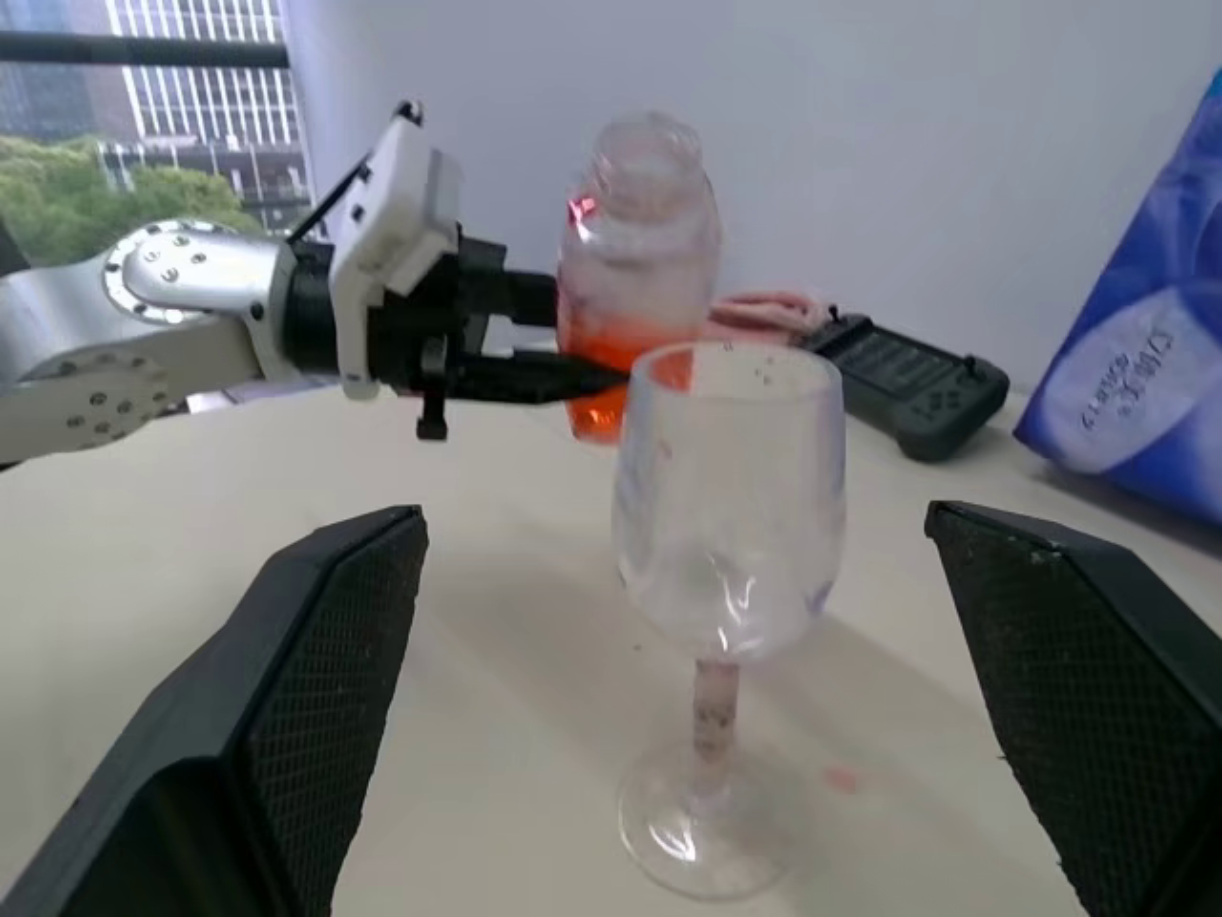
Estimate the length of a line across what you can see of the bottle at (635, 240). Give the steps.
Real size: about 6.1 cm
Opposite edges: (568, 229), (719, 254)
Apparent size = sqrt((719 - 568)^2 + (254 - 229)^2) = 153 px
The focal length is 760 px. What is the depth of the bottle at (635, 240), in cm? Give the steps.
Depth = focal length * real size / apparent size = 760 * 6.1 / 153 = 30.3 cm
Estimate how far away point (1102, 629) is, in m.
0.069
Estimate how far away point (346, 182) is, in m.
0.298
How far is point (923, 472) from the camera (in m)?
0.530
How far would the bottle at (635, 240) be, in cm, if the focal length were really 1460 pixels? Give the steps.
Depth = focal length * real size / apparent size = 1460 * 6.1 / 153 = 58.2 cm
